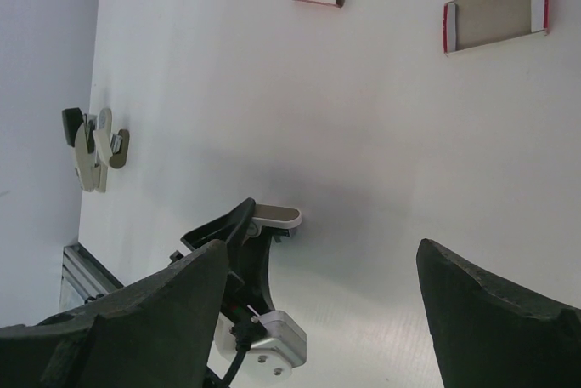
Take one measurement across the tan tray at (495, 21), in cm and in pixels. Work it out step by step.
True span ≈ 7.1 cm
Opposite edges: (442, 26), (547, 26)
Apparent span = 547 - 442 = 105 px
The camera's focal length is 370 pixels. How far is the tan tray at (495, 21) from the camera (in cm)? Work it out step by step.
Depth = focal length * true span / apparent span = 370 * 7.1 / 105 = 25.0 cm
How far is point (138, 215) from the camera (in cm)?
59.6
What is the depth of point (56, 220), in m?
0.777
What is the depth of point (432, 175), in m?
0.291
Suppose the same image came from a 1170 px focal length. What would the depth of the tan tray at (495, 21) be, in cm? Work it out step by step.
Depth = focal length * true span / apparent span = 1170 * 7.1 / 105 = 79.1 cm
